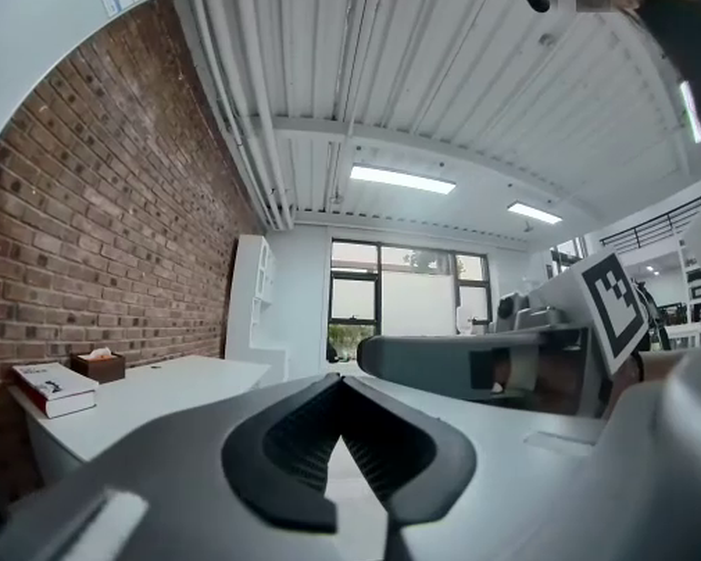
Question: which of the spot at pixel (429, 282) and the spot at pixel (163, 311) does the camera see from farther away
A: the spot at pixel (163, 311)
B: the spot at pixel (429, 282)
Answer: B

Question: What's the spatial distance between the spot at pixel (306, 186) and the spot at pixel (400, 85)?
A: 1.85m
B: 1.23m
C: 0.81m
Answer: A

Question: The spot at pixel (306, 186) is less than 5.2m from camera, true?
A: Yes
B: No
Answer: A

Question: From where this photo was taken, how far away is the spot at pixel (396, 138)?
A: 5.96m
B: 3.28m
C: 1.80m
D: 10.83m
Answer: C

